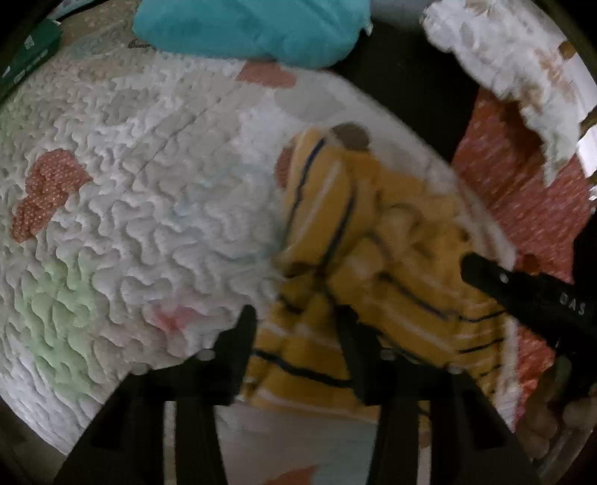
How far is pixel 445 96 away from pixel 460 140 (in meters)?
0.113

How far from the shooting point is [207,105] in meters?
0.204

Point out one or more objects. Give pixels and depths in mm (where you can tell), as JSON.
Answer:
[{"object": "pillow", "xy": [253, 26]}, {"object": "quilt", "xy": [123, 208], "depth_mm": 137}]

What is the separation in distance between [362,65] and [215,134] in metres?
0.368

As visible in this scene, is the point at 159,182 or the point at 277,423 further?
the point at 159,182

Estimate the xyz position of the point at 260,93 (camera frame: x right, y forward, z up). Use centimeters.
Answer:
(-4.7, 24.3, 20.3)

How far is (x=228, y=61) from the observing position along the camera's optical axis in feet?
0.784

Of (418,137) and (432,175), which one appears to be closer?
(432,175)

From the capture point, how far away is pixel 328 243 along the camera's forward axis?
0.556ft

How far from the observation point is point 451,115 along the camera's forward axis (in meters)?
0.348

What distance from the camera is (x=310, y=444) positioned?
5.14 inches

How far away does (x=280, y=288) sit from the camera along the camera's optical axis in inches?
6.77

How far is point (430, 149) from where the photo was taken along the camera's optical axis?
0.423 m

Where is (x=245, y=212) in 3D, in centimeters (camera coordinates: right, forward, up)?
(-4.2, 18.5, 3.2)

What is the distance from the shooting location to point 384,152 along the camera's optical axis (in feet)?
1.011

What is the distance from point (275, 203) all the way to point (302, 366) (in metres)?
0.136

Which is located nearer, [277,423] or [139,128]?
[277,423]

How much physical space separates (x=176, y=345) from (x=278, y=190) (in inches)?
6.14
